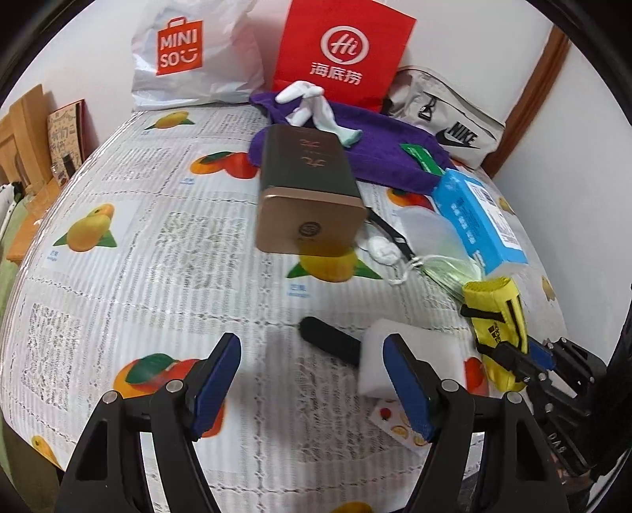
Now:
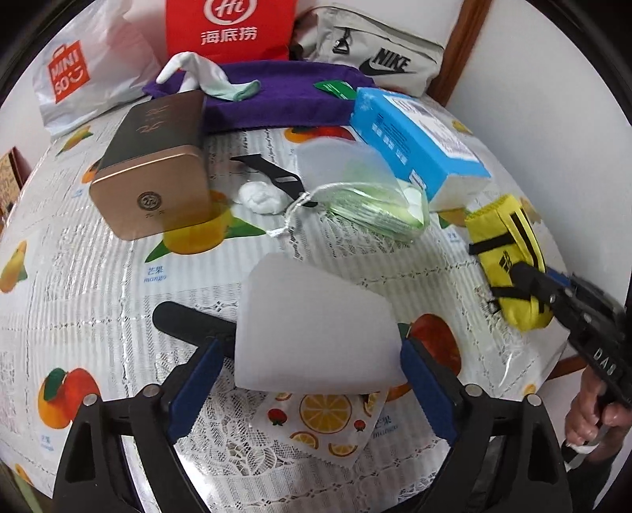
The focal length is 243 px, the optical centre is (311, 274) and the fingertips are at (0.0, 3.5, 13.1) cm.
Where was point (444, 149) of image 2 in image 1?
[503, 239]
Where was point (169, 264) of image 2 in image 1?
[311, 286]
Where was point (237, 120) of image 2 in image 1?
[355, 170]
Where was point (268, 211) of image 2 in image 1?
[386, 262]
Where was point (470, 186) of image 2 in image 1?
[512, 268]
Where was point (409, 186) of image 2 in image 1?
[475, 264]
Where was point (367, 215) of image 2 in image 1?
[449, 281]
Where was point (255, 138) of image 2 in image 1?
[365, 190]
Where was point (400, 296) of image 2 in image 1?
[461, 342]
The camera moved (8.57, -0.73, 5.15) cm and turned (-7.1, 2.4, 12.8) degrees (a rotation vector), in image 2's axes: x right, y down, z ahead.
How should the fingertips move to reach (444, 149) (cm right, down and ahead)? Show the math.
Same point in image 1: (503, 239)
Lens distortion: too large to triangulate
Depth ~ 17.4 cm
Right of the camera ~ 12.0 cm
Down from the camera ~ -11.2 cm
From the fingertips = (right, down, depth) - fingertips = (12.0, -11.2, 17.4) - (0.0, 3.5, 13.1) = (12.0, -14.7, 4.3) cm
Between the fingers? no
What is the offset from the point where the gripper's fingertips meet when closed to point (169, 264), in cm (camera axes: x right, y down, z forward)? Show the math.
Same point in image 1: (311, 286)
Lens distortion: too large to triangulate
Depth ~ 14.3 cm
Right of the camera ~ -9.5 cm
Down from the camera ~ -0.6 cm
From the fingertips = (right, down, depth) - fingertips = (-9.5, -0.6, 14.3) - (0.0, 3.5, 13.1) = (-9.5, -4.1, 1.2) cm
Between the fingers? no
